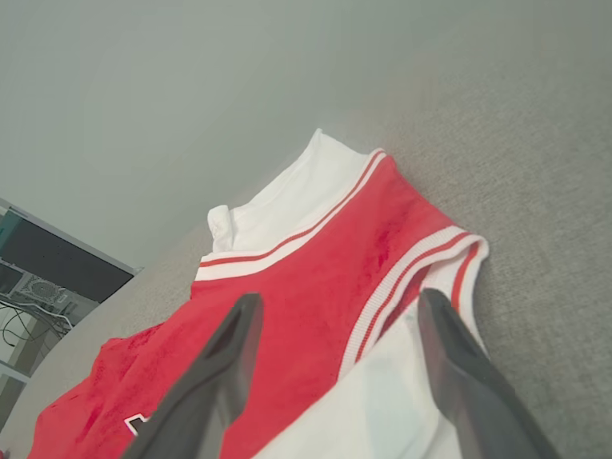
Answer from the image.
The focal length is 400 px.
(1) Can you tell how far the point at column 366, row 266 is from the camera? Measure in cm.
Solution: 17.0 centimeters.
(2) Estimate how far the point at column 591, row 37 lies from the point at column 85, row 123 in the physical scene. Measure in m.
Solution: 0.729 meters.
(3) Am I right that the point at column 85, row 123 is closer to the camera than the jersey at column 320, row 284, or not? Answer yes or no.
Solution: No.
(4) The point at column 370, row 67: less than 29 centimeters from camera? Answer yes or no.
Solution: No.
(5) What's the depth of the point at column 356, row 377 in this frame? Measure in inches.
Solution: 4.9 inches.
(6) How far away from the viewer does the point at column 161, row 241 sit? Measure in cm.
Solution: 90.7 centimeters.
